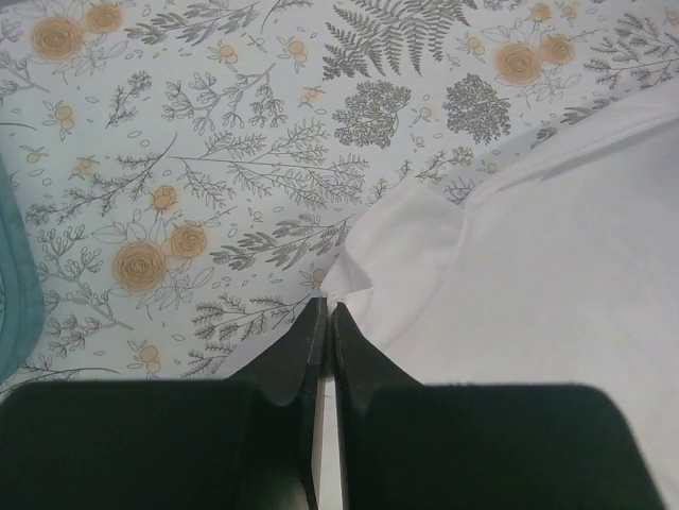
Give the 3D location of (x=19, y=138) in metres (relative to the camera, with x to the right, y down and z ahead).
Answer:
(-0.235, -0.090, 0.309)

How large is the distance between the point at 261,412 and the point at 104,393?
0.54 inches

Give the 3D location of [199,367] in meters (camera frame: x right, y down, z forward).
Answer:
(-0.093, 0.077, 0.295)

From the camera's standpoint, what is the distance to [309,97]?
0.332 metres

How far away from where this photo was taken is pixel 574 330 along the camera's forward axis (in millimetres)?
281

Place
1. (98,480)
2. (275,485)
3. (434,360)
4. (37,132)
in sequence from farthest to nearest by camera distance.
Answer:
(37,132) → (434,360) → (275,485) → (98,480)

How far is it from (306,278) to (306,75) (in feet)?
0.538

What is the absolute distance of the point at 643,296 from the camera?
28.8 centimetres

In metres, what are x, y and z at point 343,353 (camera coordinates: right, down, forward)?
(0.003, 0.022, 0.096)

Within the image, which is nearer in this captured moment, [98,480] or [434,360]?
[98,480]

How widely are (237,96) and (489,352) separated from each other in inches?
10.48

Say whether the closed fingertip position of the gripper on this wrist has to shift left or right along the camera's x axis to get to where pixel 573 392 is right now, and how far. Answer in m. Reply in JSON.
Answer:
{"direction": "right", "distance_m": 0.022}

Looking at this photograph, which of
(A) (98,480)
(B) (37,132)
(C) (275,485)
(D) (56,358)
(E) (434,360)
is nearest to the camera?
(A) (98,480)

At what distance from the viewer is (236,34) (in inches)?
13.22

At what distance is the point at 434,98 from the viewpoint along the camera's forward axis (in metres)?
0.340

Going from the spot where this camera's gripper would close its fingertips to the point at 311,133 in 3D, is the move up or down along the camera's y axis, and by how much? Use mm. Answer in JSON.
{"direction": "up", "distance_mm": 117}

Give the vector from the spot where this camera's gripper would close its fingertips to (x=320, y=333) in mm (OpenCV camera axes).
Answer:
(-1, 2, -37)

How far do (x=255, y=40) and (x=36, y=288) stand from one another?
251 mm

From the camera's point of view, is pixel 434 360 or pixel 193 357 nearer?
pixel 434 360

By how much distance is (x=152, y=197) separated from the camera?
311 millimetres

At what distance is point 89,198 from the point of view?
1.009ft

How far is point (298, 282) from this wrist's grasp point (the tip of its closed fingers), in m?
0.162

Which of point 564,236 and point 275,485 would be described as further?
point 564,236

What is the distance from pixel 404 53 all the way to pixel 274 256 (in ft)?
0.658

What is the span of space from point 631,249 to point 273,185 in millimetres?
266

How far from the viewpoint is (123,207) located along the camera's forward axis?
308mm

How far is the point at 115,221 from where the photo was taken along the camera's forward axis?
306mm
